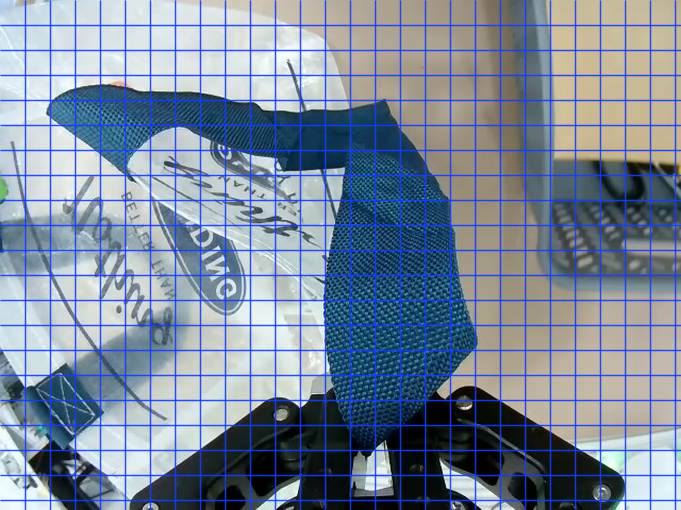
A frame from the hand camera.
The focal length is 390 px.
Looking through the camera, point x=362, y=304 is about 10.4 centimetres away.
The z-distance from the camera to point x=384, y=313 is 10.2 centimetres.
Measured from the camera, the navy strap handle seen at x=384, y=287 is 10.6 centimetres away.
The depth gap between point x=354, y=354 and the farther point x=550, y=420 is 25.8 centimetres.
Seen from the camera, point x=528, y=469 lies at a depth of 7.5 centimetres.
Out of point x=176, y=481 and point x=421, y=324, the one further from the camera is point x=421, y=324.
